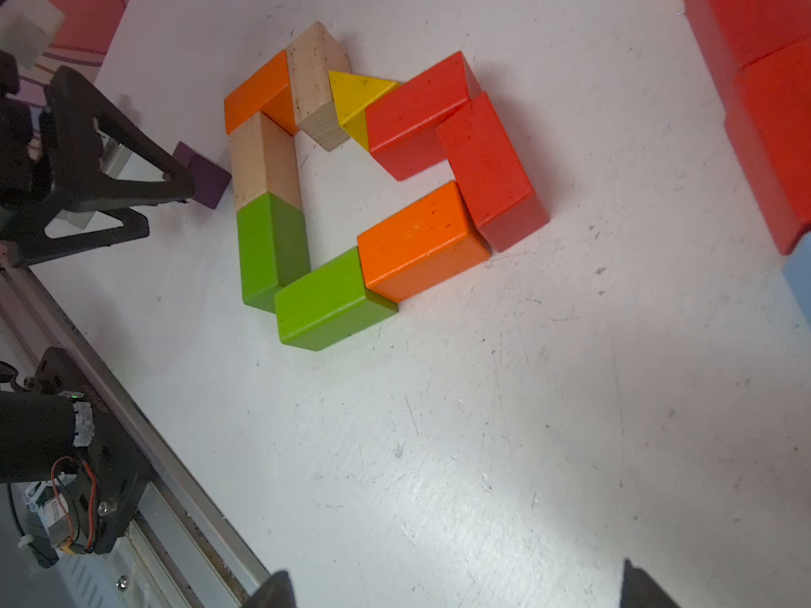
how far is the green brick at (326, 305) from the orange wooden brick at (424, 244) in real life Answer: 6.4 cm
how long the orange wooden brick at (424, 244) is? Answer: 6.1 cm
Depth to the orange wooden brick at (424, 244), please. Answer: 20.7 cm
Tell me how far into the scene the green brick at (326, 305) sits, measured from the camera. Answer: 22.9 cm
